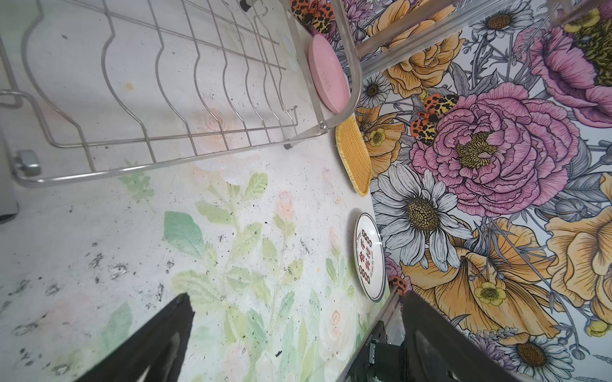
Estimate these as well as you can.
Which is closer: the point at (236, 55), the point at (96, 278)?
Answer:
the point at (96, 278)
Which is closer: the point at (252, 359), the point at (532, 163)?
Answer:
the point at (252, 359)
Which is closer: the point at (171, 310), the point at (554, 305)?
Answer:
the point at (171, 310)
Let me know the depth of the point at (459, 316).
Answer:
around 63.4 cm
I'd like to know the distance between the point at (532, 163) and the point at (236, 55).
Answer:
around 74.7 cm
